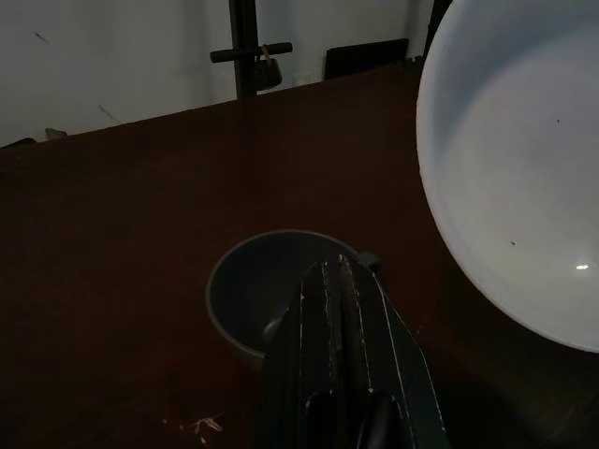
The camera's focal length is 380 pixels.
sensor-to-point (122, 185) distance = 387 mm
point (207, 170) → point (362, 420) length = 377 mm
depth of point (207, 170) = 413 mm
